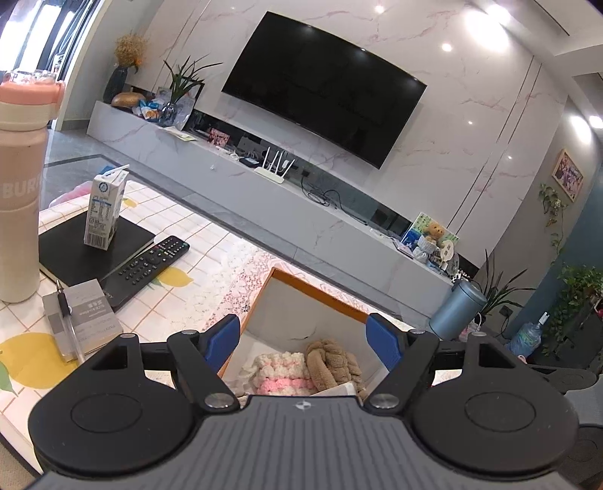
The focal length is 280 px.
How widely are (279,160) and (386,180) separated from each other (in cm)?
74.4

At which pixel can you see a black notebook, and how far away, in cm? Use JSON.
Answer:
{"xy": [91, 249], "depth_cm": 31.9}

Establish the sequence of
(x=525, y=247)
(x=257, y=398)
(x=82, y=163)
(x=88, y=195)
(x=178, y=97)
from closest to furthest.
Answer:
(x=257, y=398) → (x=88, y=195) → (x=82, y=163) → (x=178, y=97) → (x=525, y=247)

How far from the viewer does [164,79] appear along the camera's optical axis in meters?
1.687

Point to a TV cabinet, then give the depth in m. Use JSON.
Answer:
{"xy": [314, 221], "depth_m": 1.741}

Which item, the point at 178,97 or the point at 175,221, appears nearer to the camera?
the point at 175,221

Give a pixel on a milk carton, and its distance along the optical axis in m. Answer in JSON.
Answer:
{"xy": [106, 208], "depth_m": 0.307}

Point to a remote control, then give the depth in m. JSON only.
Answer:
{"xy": [151, 261], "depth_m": 0.375}

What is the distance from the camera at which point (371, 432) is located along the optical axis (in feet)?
0.169

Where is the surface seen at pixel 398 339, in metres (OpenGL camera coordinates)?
(0.038, -0.034, -0.103)

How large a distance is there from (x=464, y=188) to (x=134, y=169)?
2.307 m

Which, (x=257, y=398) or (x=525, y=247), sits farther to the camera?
(x=525, y=247)

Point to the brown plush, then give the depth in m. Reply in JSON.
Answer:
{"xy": [334, 363], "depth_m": 0.309}

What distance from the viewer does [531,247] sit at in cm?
181.9

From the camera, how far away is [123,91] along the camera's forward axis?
1.711 metres

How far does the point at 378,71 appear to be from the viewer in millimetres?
1468

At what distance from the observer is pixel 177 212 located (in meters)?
0.565

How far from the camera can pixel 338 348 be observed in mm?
337

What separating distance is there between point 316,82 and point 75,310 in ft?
5.835

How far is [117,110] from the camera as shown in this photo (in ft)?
5.170

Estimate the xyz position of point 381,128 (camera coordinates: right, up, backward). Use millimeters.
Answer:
(504, 784, -1609)

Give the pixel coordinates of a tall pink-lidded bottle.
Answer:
(18, 188)

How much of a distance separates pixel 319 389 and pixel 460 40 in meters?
2.289
